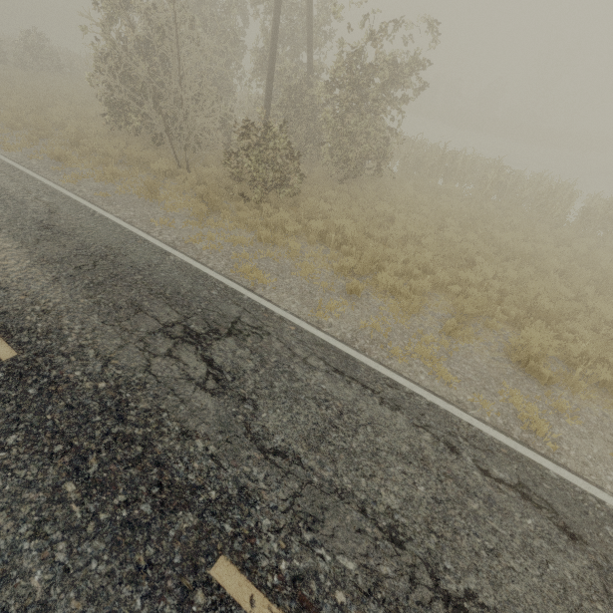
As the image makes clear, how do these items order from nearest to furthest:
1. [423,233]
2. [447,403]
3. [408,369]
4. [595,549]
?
[595,549] < [447,403] < [408,369] < [423,233]

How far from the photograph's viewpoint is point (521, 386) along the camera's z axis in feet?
20.0

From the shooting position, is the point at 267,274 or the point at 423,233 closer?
the point at 267,274

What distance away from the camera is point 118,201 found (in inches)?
377

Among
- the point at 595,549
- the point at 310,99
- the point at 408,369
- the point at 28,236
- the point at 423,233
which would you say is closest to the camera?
the point at 595,549

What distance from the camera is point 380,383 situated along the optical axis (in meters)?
5.41

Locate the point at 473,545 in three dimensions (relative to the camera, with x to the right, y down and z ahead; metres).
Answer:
(1.92, 2.74, 3.66)

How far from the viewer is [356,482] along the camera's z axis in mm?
4005

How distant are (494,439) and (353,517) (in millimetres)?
2683

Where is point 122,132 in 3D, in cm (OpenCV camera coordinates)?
(-836, -791, 1450)

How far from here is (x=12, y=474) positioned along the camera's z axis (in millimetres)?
3541

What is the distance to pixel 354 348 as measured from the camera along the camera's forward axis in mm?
6086

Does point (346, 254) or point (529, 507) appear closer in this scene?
point (529, 507)

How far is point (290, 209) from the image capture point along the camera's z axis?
11.1 m

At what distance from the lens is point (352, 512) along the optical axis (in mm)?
3728

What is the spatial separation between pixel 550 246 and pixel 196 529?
13026 mm

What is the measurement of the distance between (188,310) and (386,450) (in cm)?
416

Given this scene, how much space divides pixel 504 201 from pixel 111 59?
55.2ft

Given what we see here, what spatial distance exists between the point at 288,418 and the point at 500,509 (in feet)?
9.65

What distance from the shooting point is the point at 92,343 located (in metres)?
5.07

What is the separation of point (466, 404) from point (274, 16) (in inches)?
514

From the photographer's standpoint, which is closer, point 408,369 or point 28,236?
point 408,369

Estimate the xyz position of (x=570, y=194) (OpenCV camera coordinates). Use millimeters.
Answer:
(11964, -5055, 14274)
